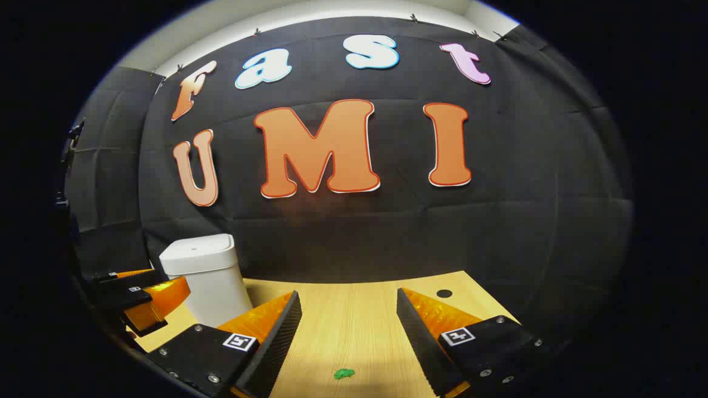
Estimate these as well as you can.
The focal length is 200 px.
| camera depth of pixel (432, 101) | 51 cm. |
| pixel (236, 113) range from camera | 54 cm. |
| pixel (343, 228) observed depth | 57 cm. |
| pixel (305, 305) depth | 48 cm. |
